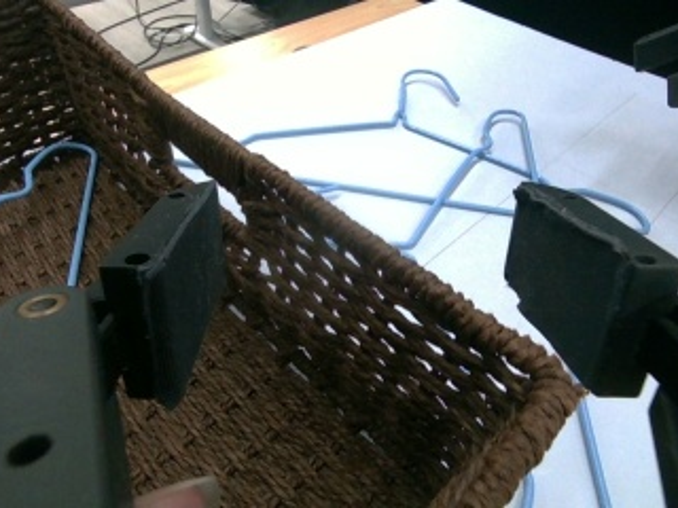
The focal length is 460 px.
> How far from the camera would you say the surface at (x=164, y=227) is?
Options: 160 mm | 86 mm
86 mm
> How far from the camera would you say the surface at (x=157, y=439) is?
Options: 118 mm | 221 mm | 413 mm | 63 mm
221 mm
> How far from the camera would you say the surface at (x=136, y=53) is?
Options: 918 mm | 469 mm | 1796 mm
1796 mm
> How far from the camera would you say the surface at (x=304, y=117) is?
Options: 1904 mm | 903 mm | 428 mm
428 mm
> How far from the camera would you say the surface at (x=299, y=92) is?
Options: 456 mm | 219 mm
456 mm
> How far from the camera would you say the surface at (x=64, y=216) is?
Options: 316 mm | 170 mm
316 mm
